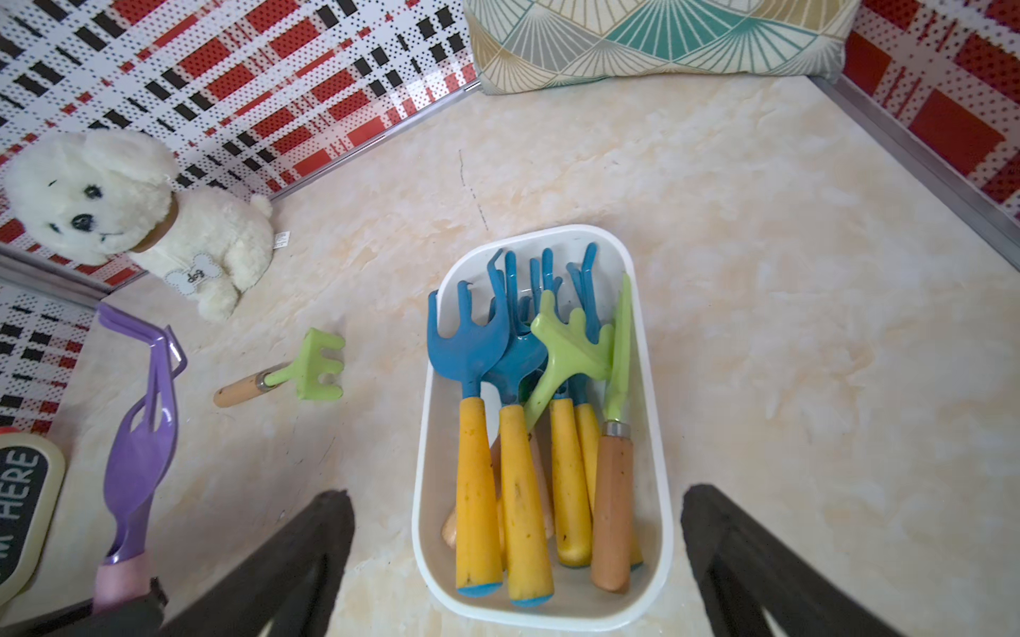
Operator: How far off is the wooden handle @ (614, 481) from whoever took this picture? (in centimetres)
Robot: About 22.2 cm.
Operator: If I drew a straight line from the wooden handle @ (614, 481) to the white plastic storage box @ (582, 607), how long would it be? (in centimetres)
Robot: About 6.5 cm.
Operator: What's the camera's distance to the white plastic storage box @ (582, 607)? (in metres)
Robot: About 0.197 m.
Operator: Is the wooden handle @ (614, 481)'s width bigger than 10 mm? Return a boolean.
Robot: True
